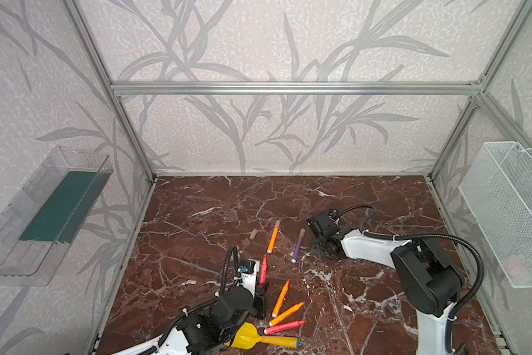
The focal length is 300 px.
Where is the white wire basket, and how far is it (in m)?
(528, 245), 0.785 m
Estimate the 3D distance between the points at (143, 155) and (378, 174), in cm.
96.2
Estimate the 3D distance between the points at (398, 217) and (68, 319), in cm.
108.7
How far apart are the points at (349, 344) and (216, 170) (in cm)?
83.6
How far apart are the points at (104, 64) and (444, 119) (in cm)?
115.4
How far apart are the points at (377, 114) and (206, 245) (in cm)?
76.2
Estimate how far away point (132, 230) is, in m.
1.124
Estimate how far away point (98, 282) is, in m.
0.935
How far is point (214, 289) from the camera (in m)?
0.926
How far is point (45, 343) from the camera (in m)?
0.731
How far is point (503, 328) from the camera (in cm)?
89.7
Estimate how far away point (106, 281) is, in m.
0.972
